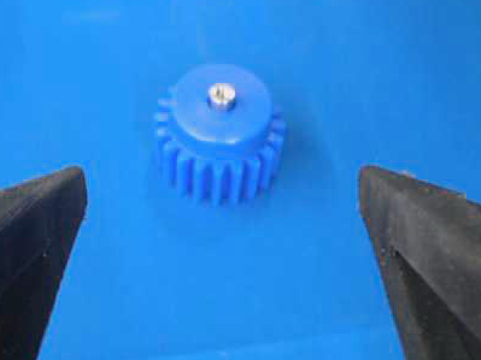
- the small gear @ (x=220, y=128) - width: 6.3 centimeters
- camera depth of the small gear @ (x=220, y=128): 36.1 centimeters
